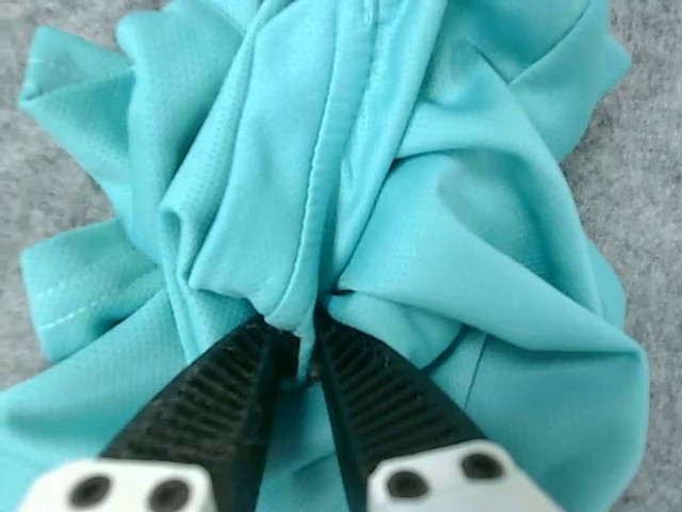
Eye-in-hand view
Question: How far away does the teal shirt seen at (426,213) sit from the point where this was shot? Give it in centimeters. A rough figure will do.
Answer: Approximately 11 centimetres

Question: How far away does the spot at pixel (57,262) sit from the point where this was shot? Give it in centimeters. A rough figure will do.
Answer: Approximately 11 centimetres

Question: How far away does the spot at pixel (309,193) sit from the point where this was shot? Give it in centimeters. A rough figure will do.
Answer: Approximately 11 centimetres

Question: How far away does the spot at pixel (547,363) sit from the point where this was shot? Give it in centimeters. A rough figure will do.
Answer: Approximately 12 centimetres

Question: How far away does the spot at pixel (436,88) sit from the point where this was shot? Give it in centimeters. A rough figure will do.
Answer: Approximately 11 centimetres

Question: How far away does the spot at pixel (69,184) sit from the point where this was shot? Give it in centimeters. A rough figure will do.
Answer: Approximately 12 centimetres

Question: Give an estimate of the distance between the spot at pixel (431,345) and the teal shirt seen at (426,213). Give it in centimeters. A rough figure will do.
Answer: Approximately 3 centimetres

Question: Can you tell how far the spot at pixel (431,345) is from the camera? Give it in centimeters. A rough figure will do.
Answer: Approximately 12 centimetres

